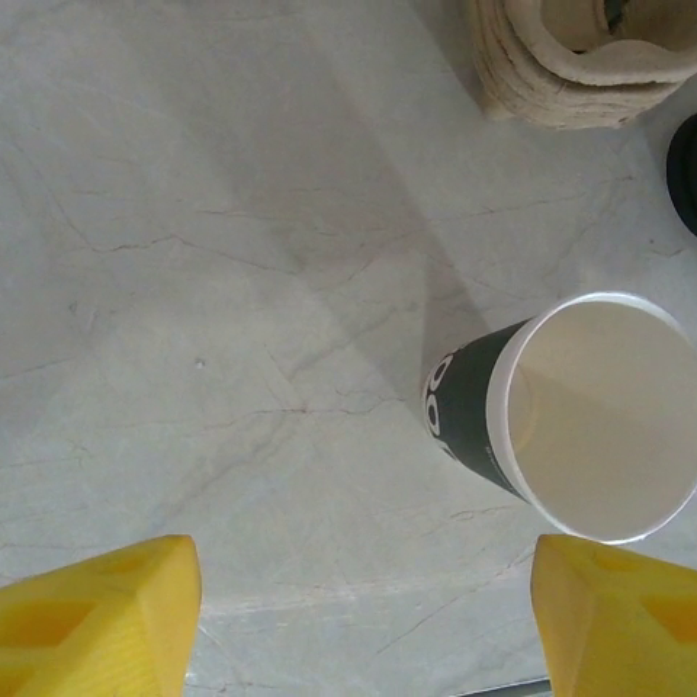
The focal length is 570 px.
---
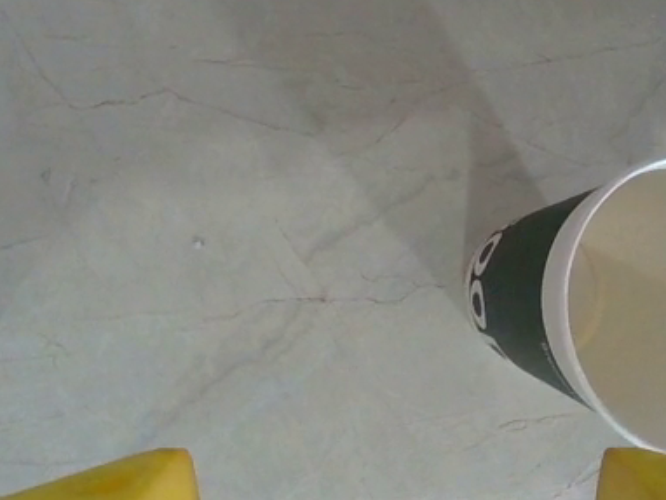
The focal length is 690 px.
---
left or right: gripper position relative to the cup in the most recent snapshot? Left.
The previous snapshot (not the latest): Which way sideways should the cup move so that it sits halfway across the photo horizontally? Left.
